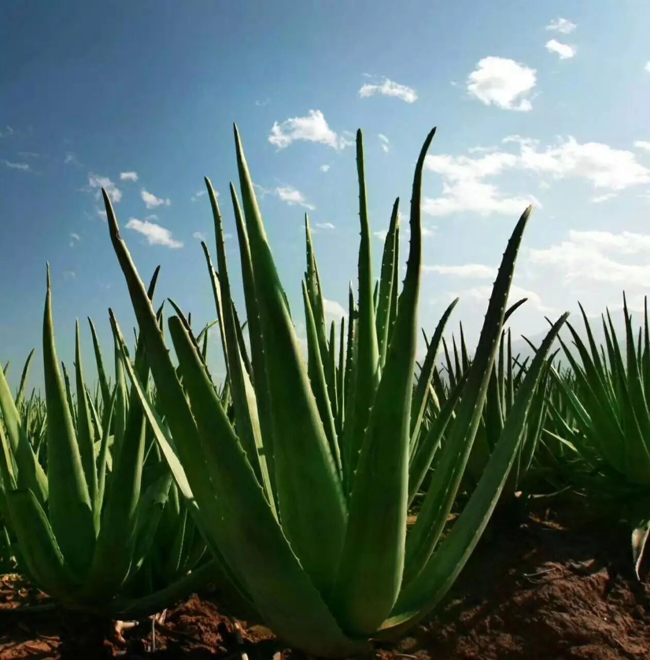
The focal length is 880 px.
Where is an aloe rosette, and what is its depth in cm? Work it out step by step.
Pixel: (325, 436)
Edge pixels: (238, 135), (380, 634)
Span in the image = √((380 − 238)² + (634 − 135)²) = 519 px
True span ≈ 61.2 cm
Distance from the camera = focal length × true span / span in the image = 880 × 61.2 / 519 = 103.8 cm
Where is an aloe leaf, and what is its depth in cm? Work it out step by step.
Pixel: (383, 461)
Edge pixels: (360, 631), (431, 132)
Span in the image = √((431 − 360)² + (631 − 132)²) = 504 px
True span ≈ 57.8 cm
Distance from the camera = focal length × true span / span in the image = 880 × 57.8 / 504 = 100.9 cm
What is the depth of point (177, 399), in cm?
102.0
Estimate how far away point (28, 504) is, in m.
1.250
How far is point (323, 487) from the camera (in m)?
1.051
